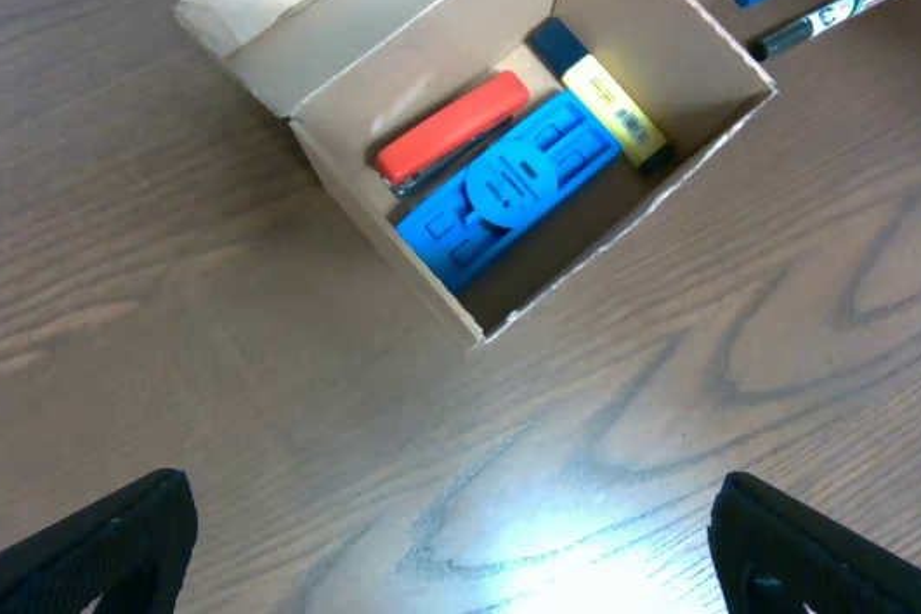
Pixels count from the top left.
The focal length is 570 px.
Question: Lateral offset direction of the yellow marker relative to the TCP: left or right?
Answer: Right.

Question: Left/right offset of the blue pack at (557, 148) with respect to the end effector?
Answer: Right 66 mm.

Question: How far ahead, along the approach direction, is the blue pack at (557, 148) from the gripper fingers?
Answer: 276 mm.

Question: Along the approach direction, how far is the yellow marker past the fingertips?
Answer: 322 mm.

